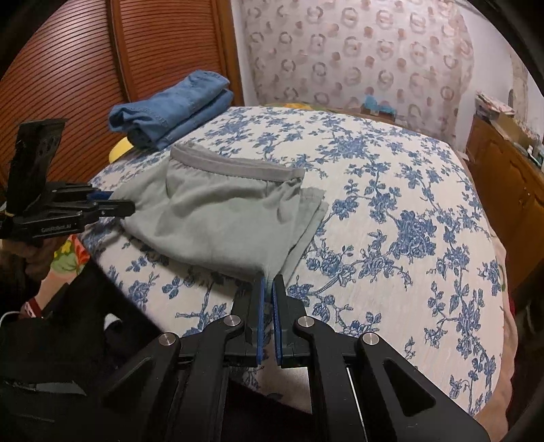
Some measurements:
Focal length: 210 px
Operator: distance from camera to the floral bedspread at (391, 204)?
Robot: 19.1 cm
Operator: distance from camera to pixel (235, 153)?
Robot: 29.3 cm
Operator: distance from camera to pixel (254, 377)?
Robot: 10.3 cm
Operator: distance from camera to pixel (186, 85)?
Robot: 41.5 cm
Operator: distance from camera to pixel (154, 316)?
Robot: 13.5 cm
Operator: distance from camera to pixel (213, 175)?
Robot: 21.2 cm
